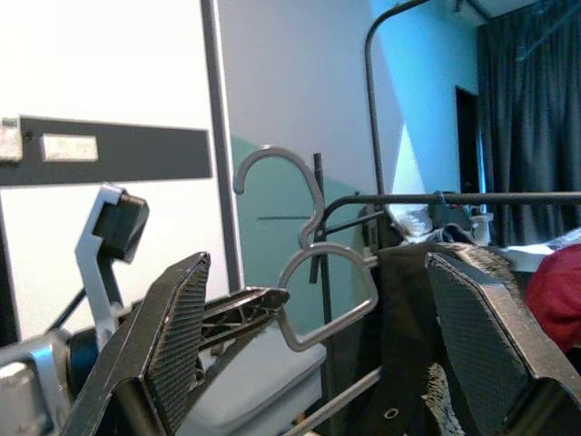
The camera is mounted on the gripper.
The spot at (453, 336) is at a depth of 9.2 cm.
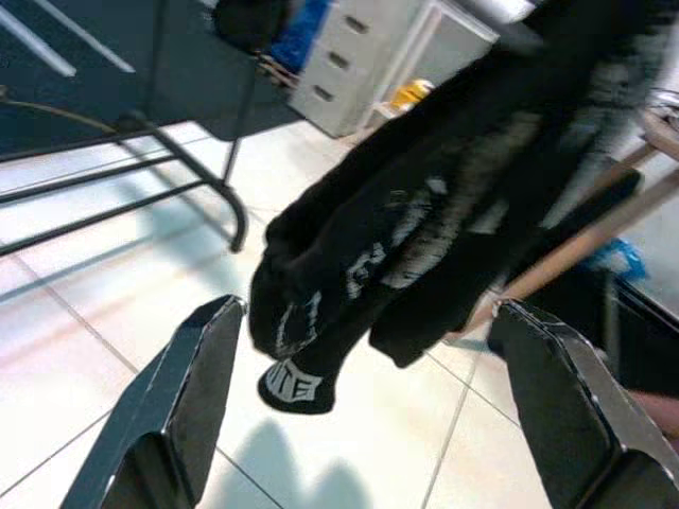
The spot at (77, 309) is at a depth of 81.4 cm.
